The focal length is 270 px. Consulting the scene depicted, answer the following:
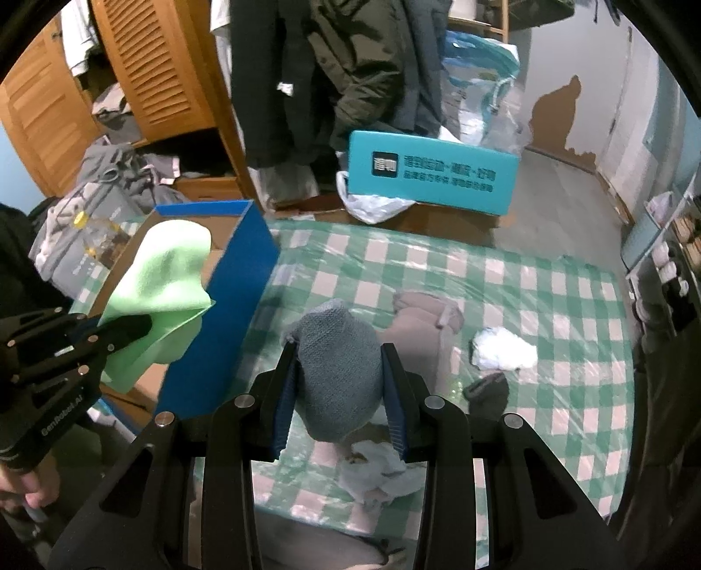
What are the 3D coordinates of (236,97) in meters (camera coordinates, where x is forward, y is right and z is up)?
(0.487, -0.239, 0.433)

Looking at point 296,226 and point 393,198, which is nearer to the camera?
point 296,226

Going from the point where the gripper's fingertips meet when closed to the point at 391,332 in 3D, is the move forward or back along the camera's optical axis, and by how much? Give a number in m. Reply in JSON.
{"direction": "forward", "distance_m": 0.154}

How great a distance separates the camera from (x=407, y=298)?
0.30 m

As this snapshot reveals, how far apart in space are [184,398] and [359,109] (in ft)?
1.71

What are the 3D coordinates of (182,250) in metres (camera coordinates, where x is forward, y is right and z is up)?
(0.158, -0.105, 0.022)

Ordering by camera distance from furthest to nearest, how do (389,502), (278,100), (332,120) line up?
(332,120) → (278,100) → (389,502)

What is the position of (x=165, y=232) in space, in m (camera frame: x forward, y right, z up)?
(0.152, -0.116, 0.035)

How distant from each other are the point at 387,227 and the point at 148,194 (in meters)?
0.91

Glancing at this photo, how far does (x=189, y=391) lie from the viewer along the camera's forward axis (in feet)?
0.76

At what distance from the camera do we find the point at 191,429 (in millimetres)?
64

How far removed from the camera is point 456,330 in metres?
0.29

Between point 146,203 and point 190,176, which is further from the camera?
point 190,176

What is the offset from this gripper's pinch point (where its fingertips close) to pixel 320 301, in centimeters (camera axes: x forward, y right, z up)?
(22.9, -2.6, 1.3)

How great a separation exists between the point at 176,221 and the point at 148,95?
0.86m

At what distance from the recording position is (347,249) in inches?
15.55

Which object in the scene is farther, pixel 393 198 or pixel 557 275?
pixel 393 198

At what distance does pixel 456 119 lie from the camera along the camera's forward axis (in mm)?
430

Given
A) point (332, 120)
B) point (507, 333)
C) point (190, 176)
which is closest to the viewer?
point (507, 333)

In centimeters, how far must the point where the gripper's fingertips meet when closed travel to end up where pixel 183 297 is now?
11.2

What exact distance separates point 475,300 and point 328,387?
0.30 meters

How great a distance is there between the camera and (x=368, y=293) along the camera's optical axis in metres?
0.36

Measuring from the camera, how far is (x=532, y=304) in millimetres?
318

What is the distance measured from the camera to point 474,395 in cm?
25.3

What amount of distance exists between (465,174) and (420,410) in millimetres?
507

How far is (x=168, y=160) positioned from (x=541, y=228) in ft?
5.08

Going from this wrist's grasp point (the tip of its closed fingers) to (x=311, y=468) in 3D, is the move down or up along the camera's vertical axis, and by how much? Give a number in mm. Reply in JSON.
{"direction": "down", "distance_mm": 165}
